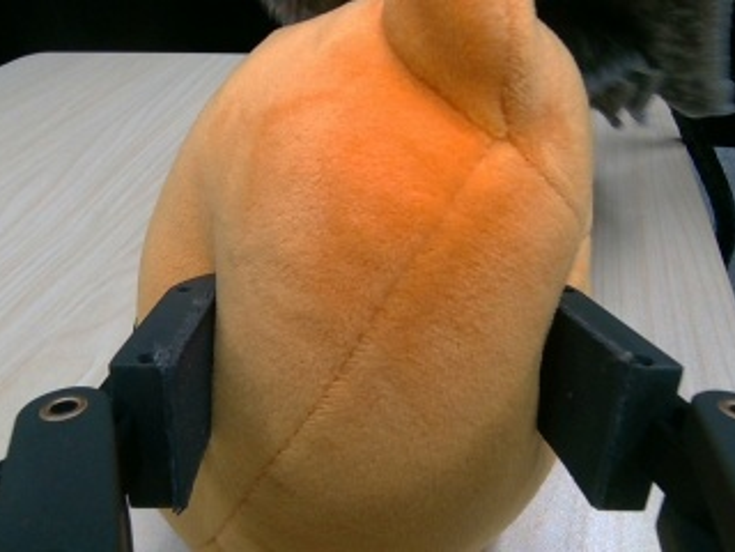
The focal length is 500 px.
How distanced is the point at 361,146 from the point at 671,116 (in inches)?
12.34

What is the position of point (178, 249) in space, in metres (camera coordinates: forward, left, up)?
(0.095, 0.037, 0.005)

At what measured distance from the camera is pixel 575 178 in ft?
0.244

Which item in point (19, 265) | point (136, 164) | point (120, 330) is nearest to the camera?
point (120, 330)

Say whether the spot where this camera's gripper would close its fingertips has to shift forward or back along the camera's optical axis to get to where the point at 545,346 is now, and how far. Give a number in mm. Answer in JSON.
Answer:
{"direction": "back", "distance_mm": 26}

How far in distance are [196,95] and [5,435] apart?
0.295 metres

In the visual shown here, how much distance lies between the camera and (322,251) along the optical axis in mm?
70

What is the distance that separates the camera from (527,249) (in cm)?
7.2

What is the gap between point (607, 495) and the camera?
0.075 meters

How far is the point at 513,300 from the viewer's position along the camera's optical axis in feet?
0.239

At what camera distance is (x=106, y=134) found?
13.38 inches

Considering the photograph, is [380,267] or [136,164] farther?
[136,164]

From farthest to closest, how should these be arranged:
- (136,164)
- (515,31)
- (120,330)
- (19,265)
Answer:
(136,164) → (19,265) → (120,330) → (515,31)

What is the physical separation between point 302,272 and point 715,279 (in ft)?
0.663

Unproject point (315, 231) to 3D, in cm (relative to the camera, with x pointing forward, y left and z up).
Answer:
(7.1, 0.7, 0.6)

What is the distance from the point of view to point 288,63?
0.080m

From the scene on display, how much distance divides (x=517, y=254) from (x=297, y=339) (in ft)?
0.109

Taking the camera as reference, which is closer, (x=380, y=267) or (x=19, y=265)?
(x=380, y=267)

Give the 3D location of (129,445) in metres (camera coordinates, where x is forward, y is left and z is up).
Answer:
(0.064, 0.032, -0.022)

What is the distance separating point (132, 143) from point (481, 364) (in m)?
0.327

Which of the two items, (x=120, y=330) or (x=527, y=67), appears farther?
(x=120, y=330)

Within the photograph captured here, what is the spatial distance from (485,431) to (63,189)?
0.301 meters

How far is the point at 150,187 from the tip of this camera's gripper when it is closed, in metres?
0.219

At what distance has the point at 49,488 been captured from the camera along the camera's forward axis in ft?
0.155

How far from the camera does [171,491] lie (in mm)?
67

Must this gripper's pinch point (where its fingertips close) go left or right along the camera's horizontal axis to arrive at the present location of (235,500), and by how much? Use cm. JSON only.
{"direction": "left", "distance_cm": 2.1}

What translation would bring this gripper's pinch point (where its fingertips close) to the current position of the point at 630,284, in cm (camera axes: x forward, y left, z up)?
(9.5, -10.5, 0.4)
